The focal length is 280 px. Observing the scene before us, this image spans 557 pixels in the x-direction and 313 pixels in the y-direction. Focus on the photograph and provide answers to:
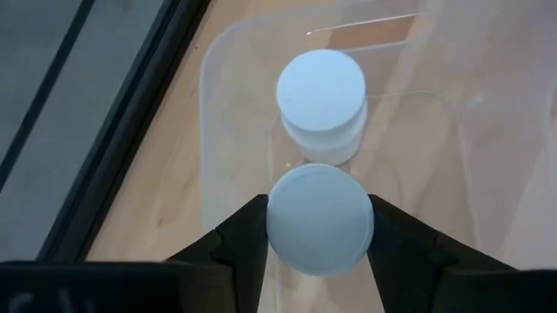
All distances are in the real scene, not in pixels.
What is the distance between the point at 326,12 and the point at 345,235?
167mm

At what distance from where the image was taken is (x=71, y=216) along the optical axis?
19.1cm

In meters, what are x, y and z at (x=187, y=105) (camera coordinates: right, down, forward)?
(-0.070, -0.040, 0.209)

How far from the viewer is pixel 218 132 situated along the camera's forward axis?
20.0 centimetres

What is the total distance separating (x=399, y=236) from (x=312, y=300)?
120 millimetres

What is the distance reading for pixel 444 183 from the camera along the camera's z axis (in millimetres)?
170

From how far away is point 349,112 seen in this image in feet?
0.381

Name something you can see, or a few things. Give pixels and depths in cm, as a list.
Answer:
- held bottle [319,216]: 10.0 cm

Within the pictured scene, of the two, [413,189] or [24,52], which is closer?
[413,189]

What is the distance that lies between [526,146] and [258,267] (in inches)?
6.93

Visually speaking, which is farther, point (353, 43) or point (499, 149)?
point (353, 43)

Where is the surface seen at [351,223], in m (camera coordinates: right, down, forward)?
(0.024, 0.022, 0.099)

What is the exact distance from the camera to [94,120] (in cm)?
87.4

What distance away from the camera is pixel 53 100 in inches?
36.69

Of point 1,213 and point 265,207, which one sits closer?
point 265,207

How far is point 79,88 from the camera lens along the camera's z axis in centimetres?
90.9

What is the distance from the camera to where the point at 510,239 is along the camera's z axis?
0.159 meters

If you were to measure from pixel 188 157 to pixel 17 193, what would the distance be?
1.064 m
